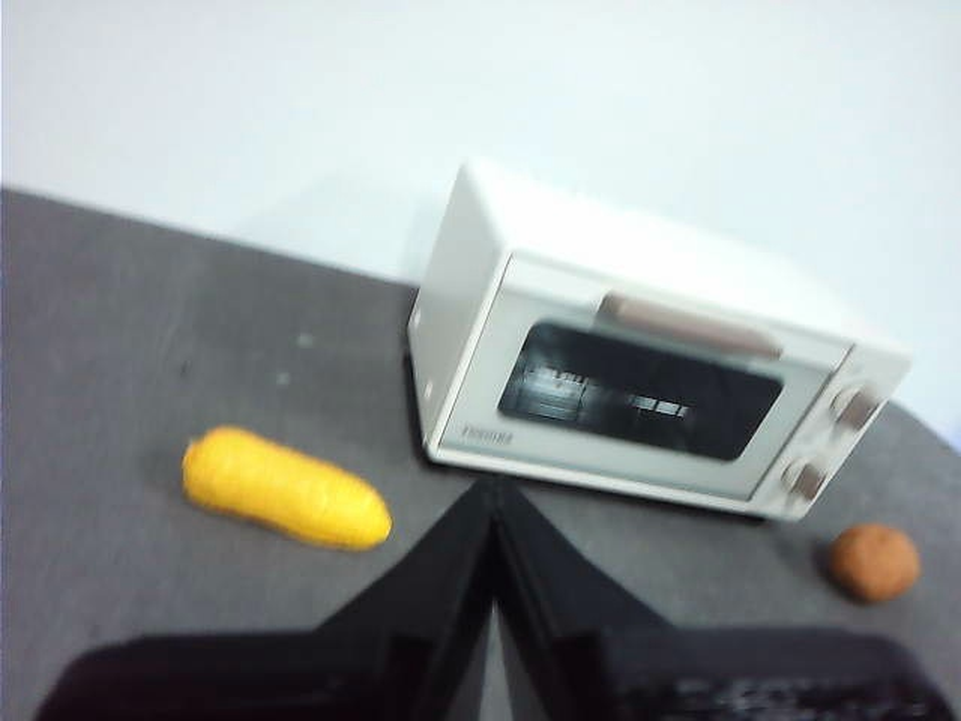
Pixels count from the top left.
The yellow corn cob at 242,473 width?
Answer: 48 mm
